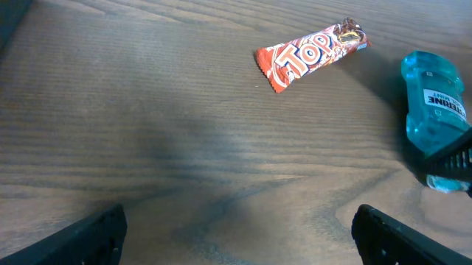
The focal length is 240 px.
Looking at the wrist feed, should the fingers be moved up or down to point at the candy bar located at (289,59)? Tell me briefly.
Move up in the image.
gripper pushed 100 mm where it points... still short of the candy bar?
Yes
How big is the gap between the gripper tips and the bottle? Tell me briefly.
Distance is 246 mm.
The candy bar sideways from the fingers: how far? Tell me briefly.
Something like 55 mm to the right.
